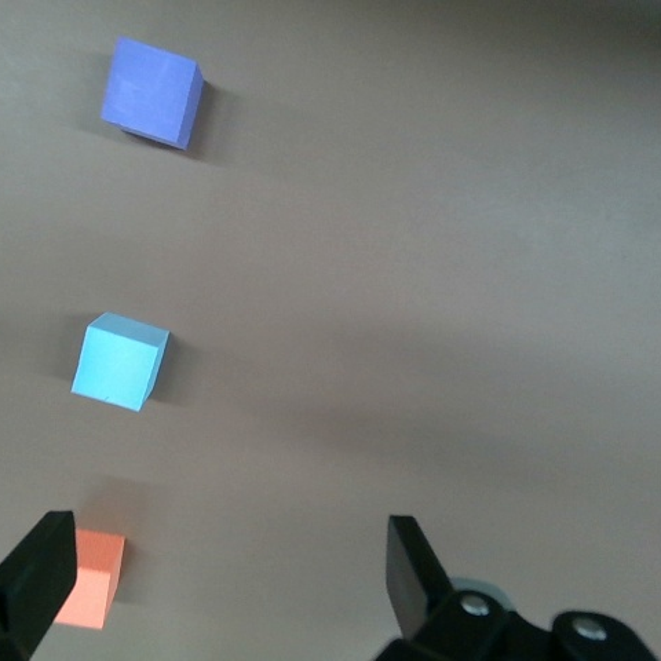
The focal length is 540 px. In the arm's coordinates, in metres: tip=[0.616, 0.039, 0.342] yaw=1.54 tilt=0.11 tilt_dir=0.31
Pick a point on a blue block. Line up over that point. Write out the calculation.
Blue block: pixel (153, 88)
Spot straight below the gripper: (243, 316)
Offset right in the image ≈ -0.063 m
Offset up in the image ≈ 0.187 m
Image right, in the arm's axes = (cos(yaw), sin(yaw)) = (cos(1.54), sin(1.54)) = (0.031, 1.000)
Image up, in the arm's axes = (-sin(yaw), cos(yaw)) = (-1.000, 0.031)
Move = offset right * image right + offset up * image up = -0.063 * (0.031, 1.000) + 0.187 * (-1.000, 0.031) = (-0.189, -0.057) m
Goal = tip + move = (0.616, 0.039) + (-0.189, -0.057) = (0.427, -0.018) m
Distance to move = sqrt((-0.189)^2 + (-0.057)^2) = 0.197 m
Lined up before the move (within 0.02 m)? 0.197 >= 0.02, so no
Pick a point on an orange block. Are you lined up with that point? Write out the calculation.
Orange block: pixel (98, 550)
Spot straight below the gripper: (243, 316)
Offset right in the image ≈ -0.150 m
Offset up in the image ≈ -0.230 m
Image right, in the arm's axes = (cos(yaw), sin(yaw)) = (cos(1.54), sin(1.54)) = (0.031, 1.000)
Image up, in the arm's axes = (-sin(yaw), cos(yaw)) = (-1.000, 0.031)
Move = offset right * image right + offset up * image up = -0.150 * (0.031, 1.000) + (-0.230) * (-1.000, 0.031) = (0.225, -0.157) m
Goal = tip + move = (0.616, 0.039) + (0.225, -0.157) = (0.841, -0.118) m
Distance to move = sqrt(0.225^2 + (-0.157)^2) = 0.274 m
Lined up (within 0.02 m)? 0.274 >= 0.02, so no
